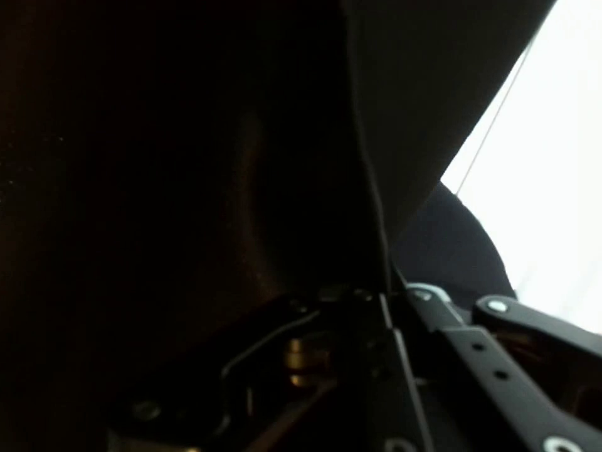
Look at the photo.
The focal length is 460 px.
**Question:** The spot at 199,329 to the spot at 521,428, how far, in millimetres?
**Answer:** 110 millimetres

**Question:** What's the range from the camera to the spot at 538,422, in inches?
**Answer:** 3.0 inches

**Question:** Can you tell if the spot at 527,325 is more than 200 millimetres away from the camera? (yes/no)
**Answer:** no

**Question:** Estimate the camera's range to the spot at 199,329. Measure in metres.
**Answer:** 0.159 metres

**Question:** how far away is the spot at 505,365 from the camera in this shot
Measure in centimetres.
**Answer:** 9.3 centimetres

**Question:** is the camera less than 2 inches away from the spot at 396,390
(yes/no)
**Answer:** no

